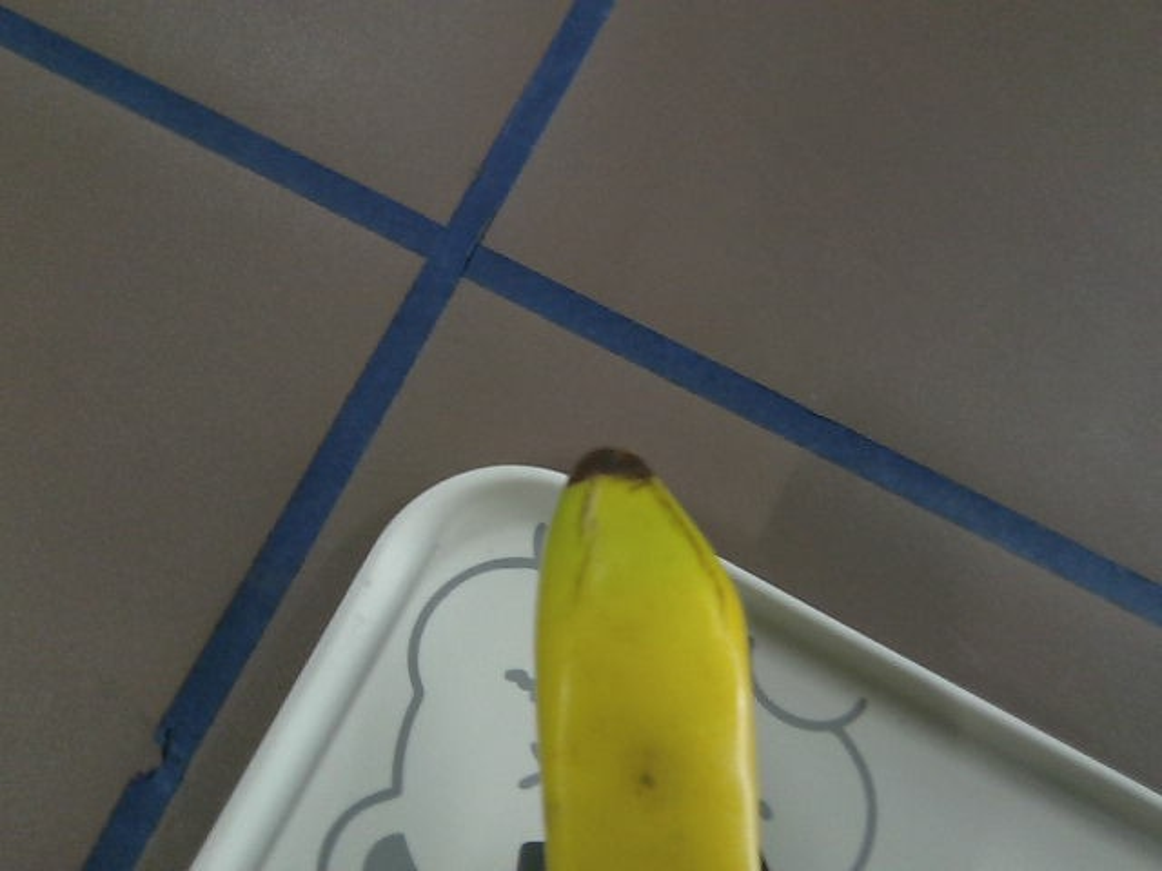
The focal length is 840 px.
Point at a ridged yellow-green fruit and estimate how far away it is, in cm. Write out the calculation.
Location: (643, 648)
Edge pixels: (538, 668), (747, 656)
Apparent span = √((747 - 538)² + (668 - 656)²) = 209 px
Physical span ≈ 3.0 cm
Distance from the camera = focal length × physical span / apparent span = 840 × 3.0 / 209 = 12.1 cm
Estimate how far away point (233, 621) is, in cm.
19.2
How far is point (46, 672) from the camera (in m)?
0.19
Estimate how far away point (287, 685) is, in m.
0.19
